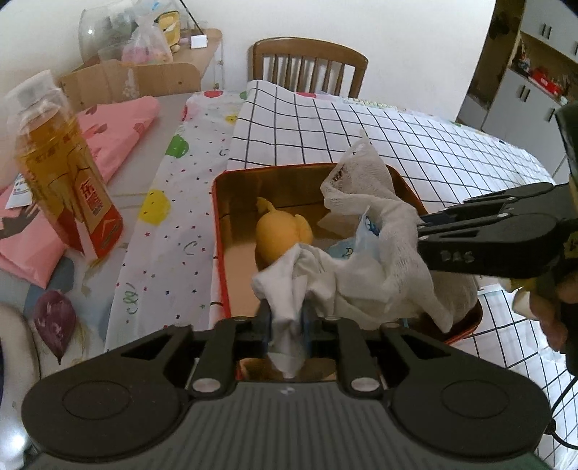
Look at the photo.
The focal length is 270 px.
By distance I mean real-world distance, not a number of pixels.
What distance is there between the spot at pixel (296, 176) and the spot at pixel (136, 88)? No need to be exact. Say it as you would aloud. forty-four centimetres
Not the pixel distance, the real one: how far is the spot at pixel (371, 19) from the spot at pixel (61, 314)? No need to be exact. Say it as you would aloud. one hundred thirty-one centimetres
depth from camera for the spot at pixel (371, 19)
No need to be exact. Say it as you would aloud. eighty-one centimetres
